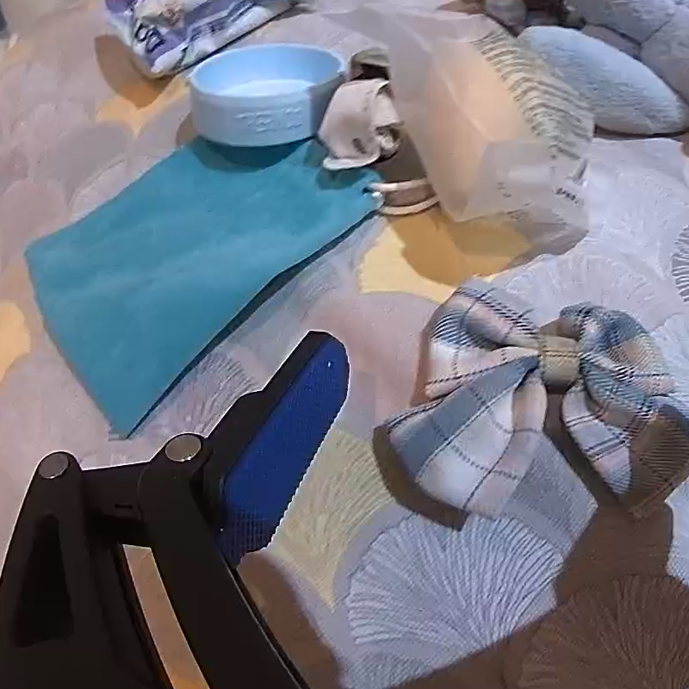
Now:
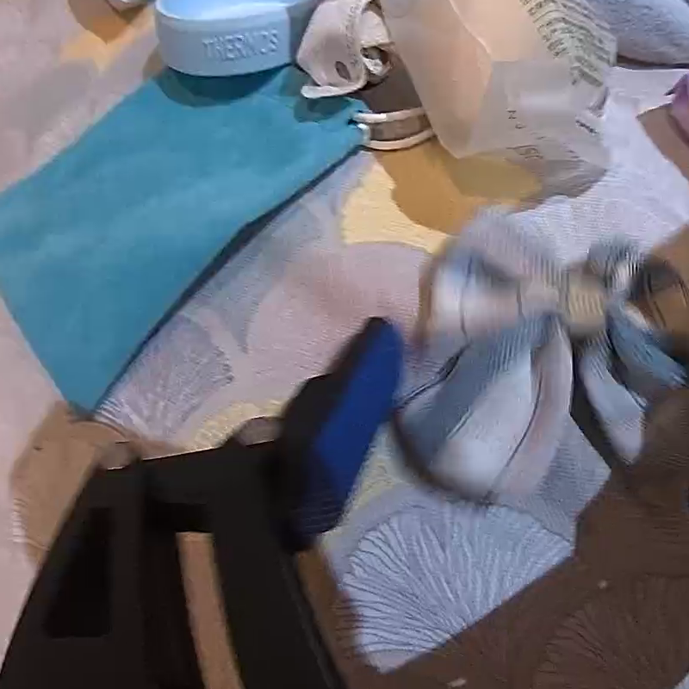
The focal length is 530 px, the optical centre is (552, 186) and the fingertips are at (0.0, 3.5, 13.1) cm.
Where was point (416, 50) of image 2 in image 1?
[422, 130]
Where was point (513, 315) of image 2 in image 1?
[497, 357]
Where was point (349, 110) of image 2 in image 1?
[364, 180]
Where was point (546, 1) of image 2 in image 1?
[529, 88]
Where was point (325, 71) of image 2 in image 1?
[344, 146]
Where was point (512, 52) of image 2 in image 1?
[502, 133]
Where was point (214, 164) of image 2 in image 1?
[246, 222]
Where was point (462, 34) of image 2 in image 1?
[459, 117]
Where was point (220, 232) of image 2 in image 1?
[254, 280]
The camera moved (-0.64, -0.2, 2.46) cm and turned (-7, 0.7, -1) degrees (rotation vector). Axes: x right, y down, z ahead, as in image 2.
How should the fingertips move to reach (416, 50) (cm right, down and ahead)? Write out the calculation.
Match in image 1: (422, 130)
Lens distortion: too large to triangulate
Estimated depth ≈ 13.3 cm
Right of the camera ≈ -3.6 cm
Down from the camera ≈ -3.6 cm
From the fingertips = (right, down, depth) − fingertips = (-3.6, -3.6, 13.3) − (0.0, 3.5, 13.1) = (-3.6, -7.1, 0.2) cm
If I closed now, would that point be between the fingertips? no
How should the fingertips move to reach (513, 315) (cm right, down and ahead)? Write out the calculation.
Match in image 1: (497, 357)
Lens distortion: too large to triangulate
Estimated depth ≈ 11.5 cm
Right of the camera = (x − centre x) × depth ÷ focal length = (513 − 552) × 11.5 ÷ 530 = -0.8 cm
Down from the camera = (y − centre y) × depth ÷ focal length = (315 − 186) × 11.5 ÷ 530 = 2.8 cm
From the fingertips = (right, down, depth) − fingertips = (-0.8, 2.8, 11.5) − (0.0, 3.5, 13.1) = (-0.8, -0.7, -1.6) cm
If I closed now, would that point be between the fingertips? maybe
